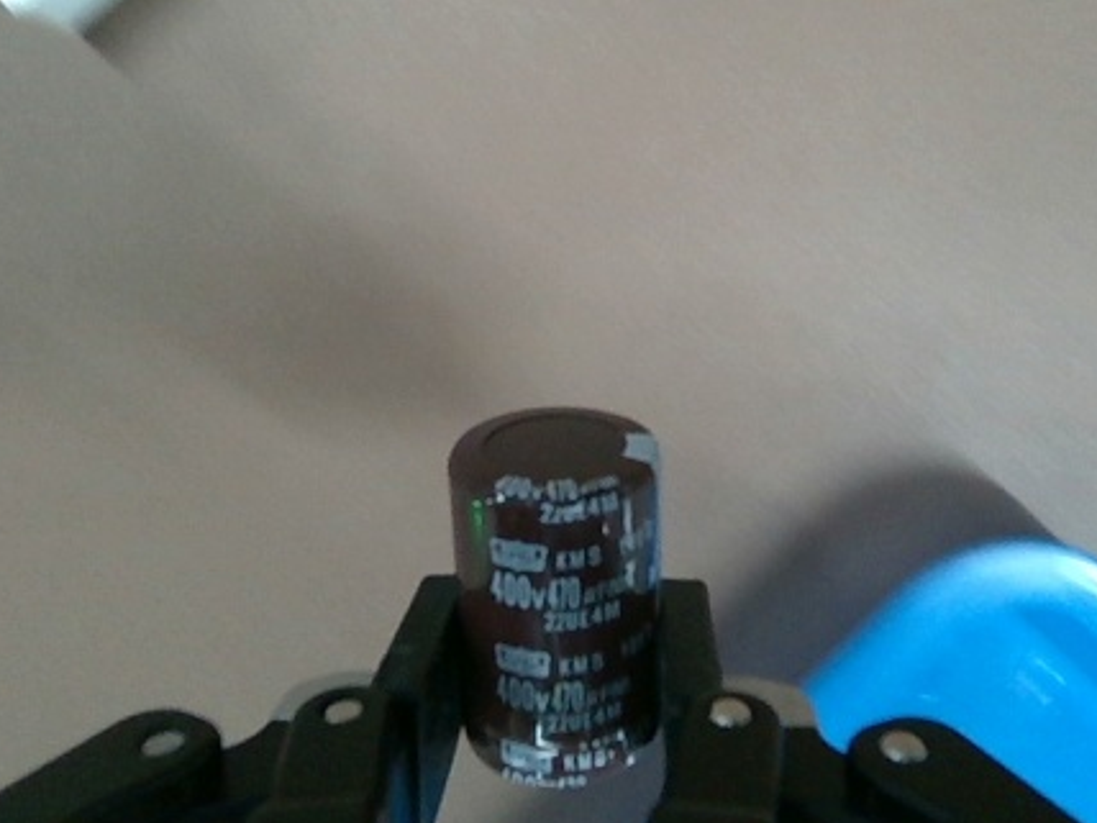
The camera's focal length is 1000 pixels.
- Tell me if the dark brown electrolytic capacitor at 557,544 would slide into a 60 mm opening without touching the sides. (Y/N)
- Y
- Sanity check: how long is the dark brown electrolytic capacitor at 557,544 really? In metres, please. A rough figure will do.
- Roughly 0.05 m
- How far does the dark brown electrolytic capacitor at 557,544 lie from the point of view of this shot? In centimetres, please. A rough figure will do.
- Roughly 13 cm
